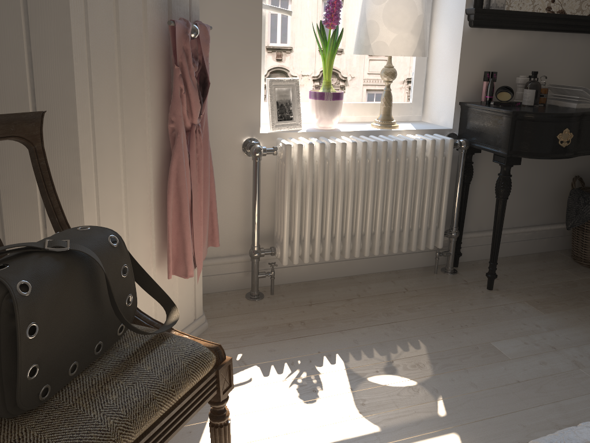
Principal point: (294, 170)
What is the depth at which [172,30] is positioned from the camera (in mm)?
1484

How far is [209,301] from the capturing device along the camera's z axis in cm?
213

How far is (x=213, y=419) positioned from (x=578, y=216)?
2160 millimetres

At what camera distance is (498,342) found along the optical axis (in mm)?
1898

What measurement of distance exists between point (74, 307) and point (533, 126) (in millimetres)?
1881

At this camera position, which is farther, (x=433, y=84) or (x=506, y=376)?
(x=433, y=84)

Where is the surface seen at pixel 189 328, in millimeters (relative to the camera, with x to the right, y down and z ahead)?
(-380, 571, 1837)

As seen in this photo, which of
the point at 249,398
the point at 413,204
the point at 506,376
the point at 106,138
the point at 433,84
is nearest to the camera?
the point at 106,138

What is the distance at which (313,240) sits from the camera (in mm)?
2166

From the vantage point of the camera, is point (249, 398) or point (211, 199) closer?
point (249, 398)

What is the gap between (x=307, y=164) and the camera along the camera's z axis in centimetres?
206

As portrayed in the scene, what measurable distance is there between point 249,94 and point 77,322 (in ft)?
4.47

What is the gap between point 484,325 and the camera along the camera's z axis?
79.4 inches

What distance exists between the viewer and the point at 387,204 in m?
2.22

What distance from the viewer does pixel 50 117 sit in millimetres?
1261

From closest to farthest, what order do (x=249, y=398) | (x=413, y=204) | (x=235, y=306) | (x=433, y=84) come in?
1. (x=249, y=398)
2. (x=235, y=306)
3. (x=413, y=204)
4. (x=433, y=84)

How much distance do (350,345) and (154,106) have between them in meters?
1.09

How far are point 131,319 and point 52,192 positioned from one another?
342 mm

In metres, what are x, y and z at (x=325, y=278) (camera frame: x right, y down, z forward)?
(0.14, 0.51, 2.38)

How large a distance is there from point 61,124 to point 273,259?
1224mm

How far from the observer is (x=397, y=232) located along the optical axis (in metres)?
2.27

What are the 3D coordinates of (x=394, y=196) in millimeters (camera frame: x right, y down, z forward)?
(443, 119, 2266)

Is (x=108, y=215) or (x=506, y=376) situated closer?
(x=108, y=215)
